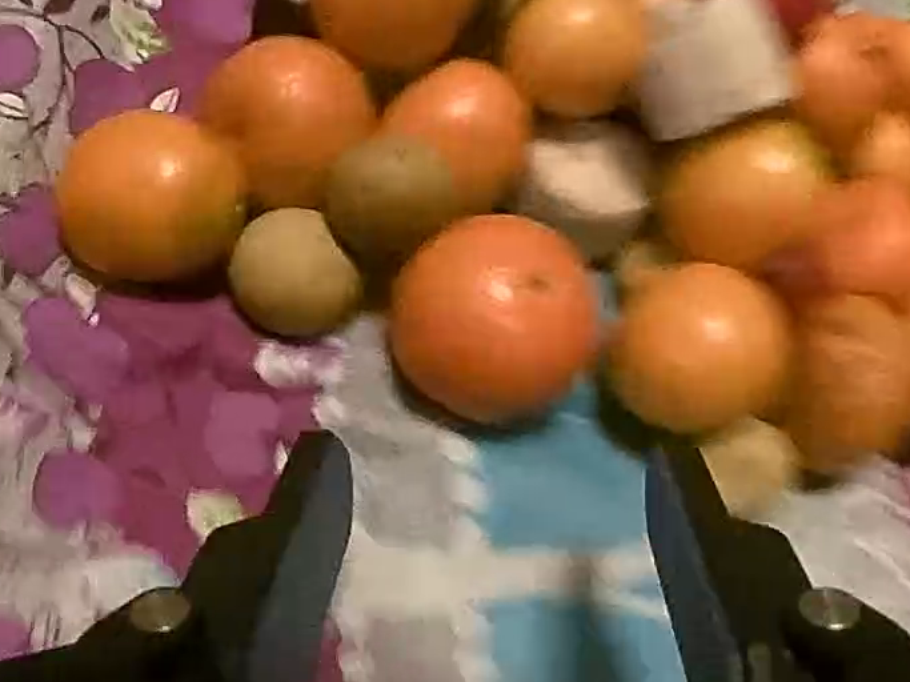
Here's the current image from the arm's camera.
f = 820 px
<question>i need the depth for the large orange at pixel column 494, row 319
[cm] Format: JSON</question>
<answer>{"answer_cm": 14.5}</answer>
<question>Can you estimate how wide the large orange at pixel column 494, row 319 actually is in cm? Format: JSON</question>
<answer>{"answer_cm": 4.0}</answer>
